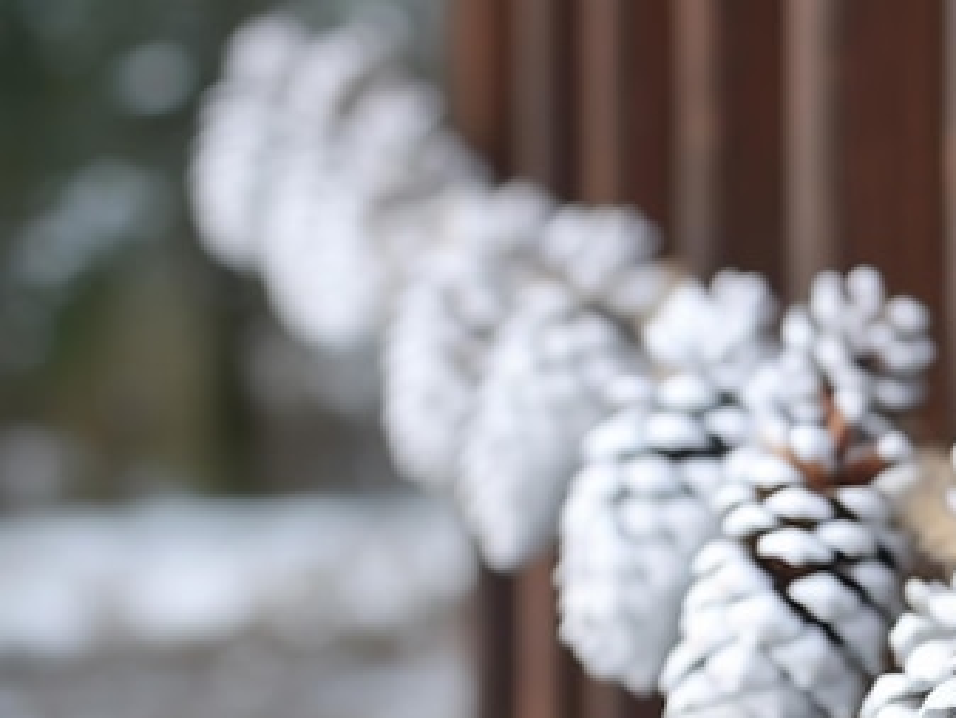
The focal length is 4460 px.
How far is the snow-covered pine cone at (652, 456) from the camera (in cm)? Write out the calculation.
Endpoints: (732, 269), (593, 678)
Actual size ≈ 10.4 cm
Apparent size = √((732 − 593)² + (678 − 269)²) = 432 px
Depth = focal length × actual size ÷ apparent size = 4460 × 10.4 ÷ 432 = 107.4 cm
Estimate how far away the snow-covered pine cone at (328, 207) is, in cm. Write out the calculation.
Endpoints: (358, 26), (309, 342)
Actual size ≈ 15.6 cm
Apparent size = √((358 − 309)² + (342 − 26)²) = 320 px
Depth = focal length × actual size ÷ apparent size = 4460 × 15.6 ÷ 320 = 217.4 cm
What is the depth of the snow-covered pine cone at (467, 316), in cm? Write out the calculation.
Endpoints: (514, 181), (404, 475)
Actual size ≈ 10.4 cm
Apparent size = √((514 − 404)² + (475 − 181)²) = 314 px
Depth = focal length × actual size ÷ apparent size = 4460 × 10.4 ÷ 314 = 147.7 cm
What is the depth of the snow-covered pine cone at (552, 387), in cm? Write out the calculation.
Endpoints: (635, 210), (481, 556)
Actual size ≈ 10.5 cm
Apparent size = √((635 − 481)² + (556 − 210)²) = 379 px
Depth = focal length × actual size ÷ apparent size = 4460 × 10.5 ÷ 379 = 123.6 cm
